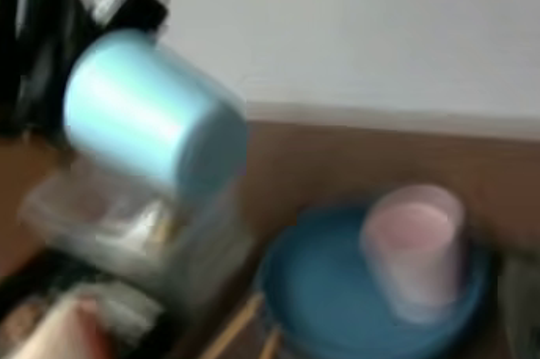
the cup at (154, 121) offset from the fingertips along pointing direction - 17 centimeters
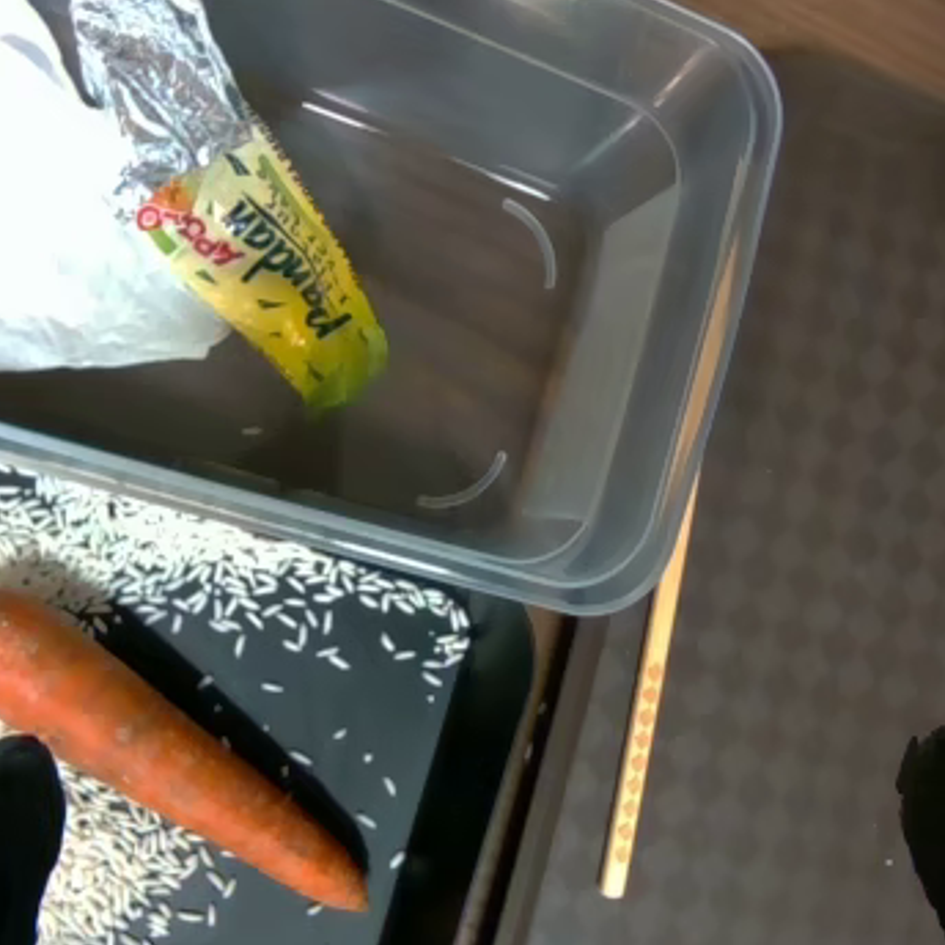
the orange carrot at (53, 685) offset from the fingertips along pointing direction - 10 centimeters
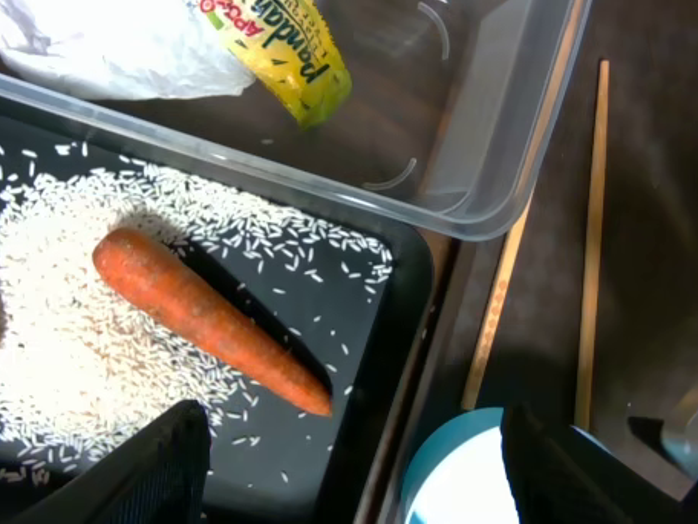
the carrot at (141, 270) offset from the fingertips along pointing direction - 12 centimeters
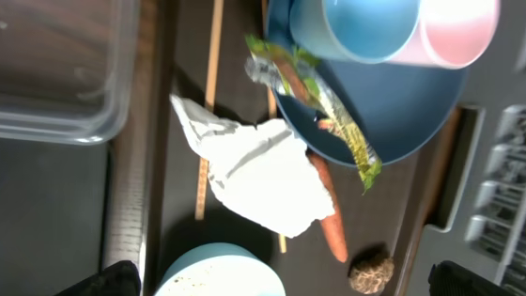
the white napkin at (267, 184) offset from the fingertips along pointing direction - 17 centimeters
